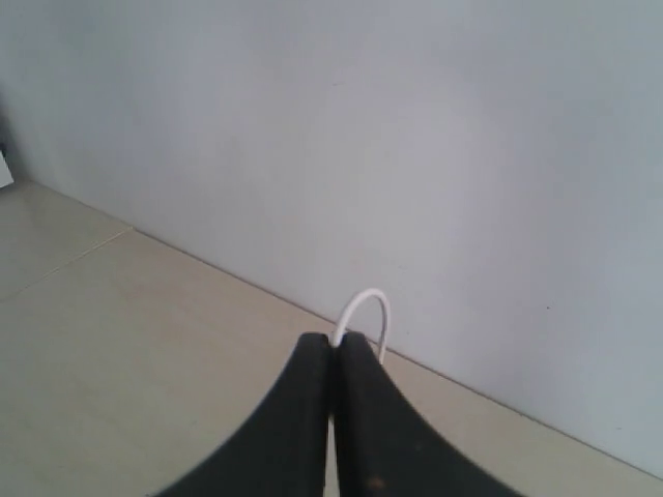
The range from the camera to the spot at pixel (452,332) is 62 centimetres.
From the lens, the spot at pixel (309,374) is about 9 centimetres away.
The estimated depth of the spot at pixel (455,314) from the camera is 60 centimetres.
Measured in 3D, the distance from the spot at pixel (382,97) to the spot at pixel (455,314) is 26 centimetres.
A string stretched from the spot at pixel (358,74) to the spot at pixel (488,483) would measure 49 centimetres.
The range from the camera to the spot at pixel (488,483) is 6 centimetres.
For the spot at pixel (382,97) versus the spot at pixel (314,435), closer to the camera is the spot at pixel (314,435).
From where the picture was taken, the spot at pixel (358,74) is about 52 centimetres away.
